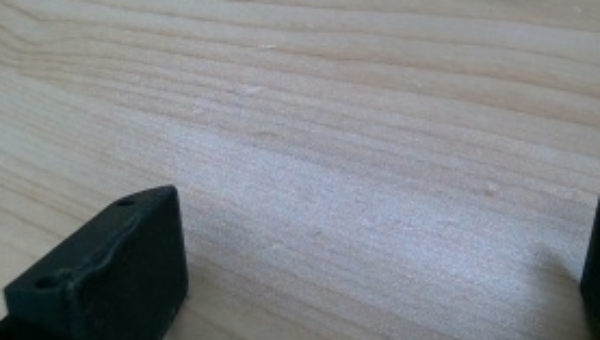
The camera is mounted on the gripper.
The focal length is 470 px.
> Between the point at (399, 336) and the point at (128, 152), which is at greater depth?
The point at (128, 152).
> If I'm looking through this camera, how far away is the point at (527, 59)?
Around 4.9 inches.
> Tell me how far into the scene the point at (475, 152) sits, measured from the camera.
Around 4.4 inches.
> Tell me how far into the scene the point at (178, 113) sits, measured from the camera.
Around 4.9 inches.
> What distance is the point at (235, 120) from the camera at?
Around 4.8 inches.
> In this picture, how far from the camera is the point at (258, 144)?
Around 4.7 inches.
